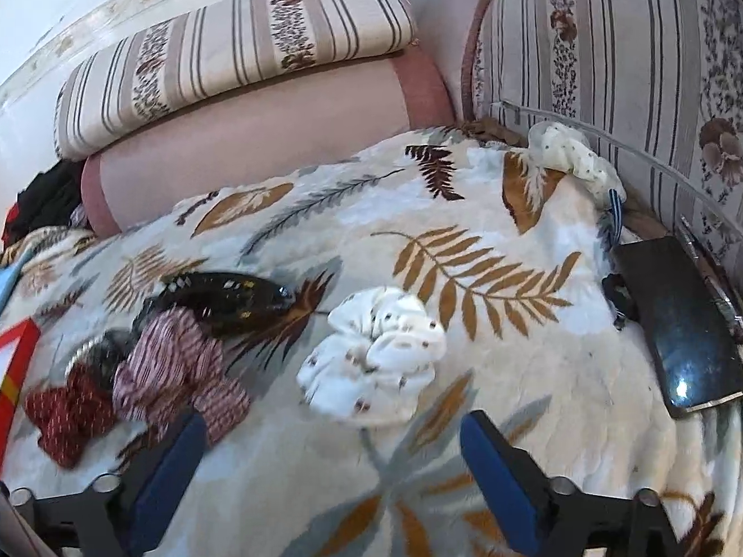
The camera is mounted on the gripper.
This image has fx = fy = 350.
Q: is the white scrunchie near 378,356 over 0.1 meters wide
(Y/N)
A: N
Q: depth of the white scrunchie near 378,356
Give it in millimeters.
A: 184 millimeters
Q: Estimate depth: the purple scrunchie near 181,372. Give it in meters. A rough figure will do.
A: 0.18 meters
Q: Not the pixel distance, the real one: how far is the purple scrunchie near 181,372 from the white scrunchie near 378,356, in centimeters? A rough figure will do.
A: 11 centimeters
